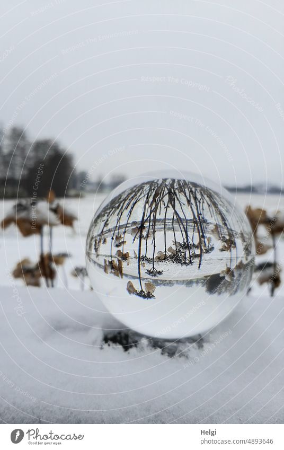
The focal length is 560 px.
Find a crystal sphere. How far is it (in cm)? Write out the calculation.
Location: (170, 254)
Opposite edges: (92, 219), (245, 289)
Apparent size = sqrt((245 - 92)^2 + (289 - 219)^2) = 168 px
Actual size: about 8.0 cm
Depth = focal length * actual size / apparent size = 560 * 8.0 / 168 = 26.7 cm
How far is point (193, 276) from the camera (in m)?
0.263
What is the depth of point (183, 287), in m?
0.263
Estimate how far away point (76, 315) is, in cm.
31.0
